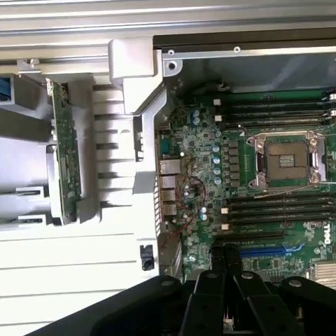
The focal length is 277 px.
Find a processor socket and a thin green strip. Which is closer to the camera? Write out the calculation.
Processor socket: at (287, 160), depth ≈ 35.8 cm
Thin green strip: at (66, 157), depth ≈ 31.5 cm
Compare the depths: 31.5 < 35.8
Closer to the camera: thin green strip
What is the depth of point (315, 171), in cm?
35.7
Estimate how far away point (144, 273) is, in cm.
21.0
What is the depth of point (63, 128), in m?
0.31
